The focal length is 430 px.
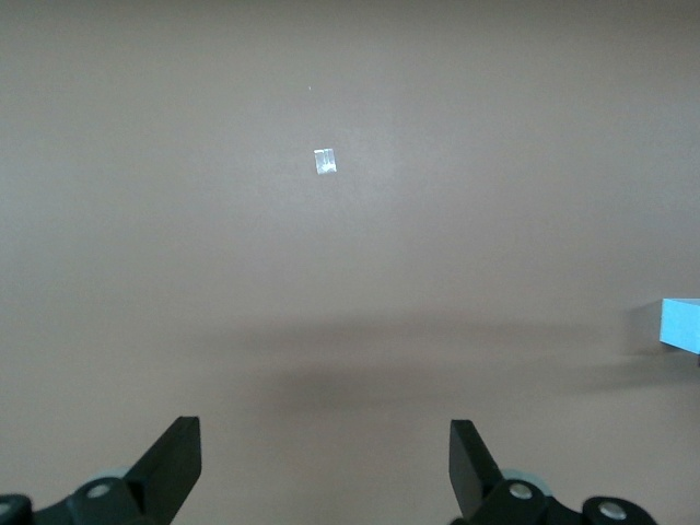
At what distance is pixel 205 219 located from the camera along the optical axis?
54.9 centimetres

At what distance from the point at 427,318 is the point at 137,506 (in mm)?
490

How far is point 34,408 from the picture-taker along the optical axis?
1.875 ft

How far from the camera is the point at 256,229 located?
0.551 meters

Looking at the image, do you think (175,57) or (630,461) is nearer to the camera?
(175,57)

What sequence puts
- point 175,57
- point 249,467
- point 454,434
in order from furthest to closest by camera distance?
point 249,467
point 175,57
point 454,434

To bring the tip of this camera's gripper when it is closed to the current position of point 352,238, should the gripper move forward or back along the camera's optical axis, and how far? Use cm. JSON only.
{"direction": "forward", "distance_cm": 39.0}

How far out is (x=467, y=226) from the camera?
0.556 meters

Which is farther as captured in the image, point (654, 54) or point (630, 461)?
point (630, 461)

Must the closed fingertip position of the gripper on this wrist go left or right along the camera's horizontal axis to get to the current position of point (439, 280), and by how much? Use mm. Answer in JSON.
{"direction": "right", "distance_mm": 124}

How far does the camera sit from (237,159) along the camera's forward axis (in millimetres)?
541

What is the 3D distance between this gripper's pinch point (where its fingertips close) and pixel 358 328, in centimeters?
40.4

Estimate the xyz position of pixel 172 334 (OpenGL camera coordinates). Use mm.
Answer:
(-242, -89, -564)

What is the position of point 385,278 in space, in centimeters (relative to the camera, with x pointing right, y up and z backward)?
(4.2, -1.5, -56.1)

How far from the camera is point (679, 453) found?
59.5 centimetres

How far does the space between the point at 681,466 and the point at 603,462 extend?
0.370ft

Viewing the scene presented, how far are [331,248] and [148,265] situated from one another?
24.2 centimetres

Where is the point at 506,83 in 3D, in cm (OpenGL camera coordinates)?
(19.6, 23.4, -53.7)

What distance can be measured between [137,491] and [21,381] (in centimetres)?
60.7

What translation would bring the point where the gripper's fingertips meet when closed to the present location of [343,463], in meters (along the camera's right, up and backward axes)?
(-0.003, -0.211, -0.424)

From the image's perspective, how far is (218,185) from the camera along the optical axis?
1.786 feet

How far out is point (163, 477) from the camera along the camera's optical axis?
122 mm

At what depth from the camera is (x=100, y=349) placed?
56.5 centimetres

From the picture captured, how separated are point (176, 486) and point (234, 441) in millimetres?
495

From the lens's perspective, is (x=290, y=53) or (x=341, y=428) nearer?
(x=290, y=53)

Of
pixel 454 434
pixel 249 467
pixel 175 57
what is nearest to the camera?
pixel 454 434

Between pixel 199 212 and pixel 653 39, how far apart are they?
62.0 cm
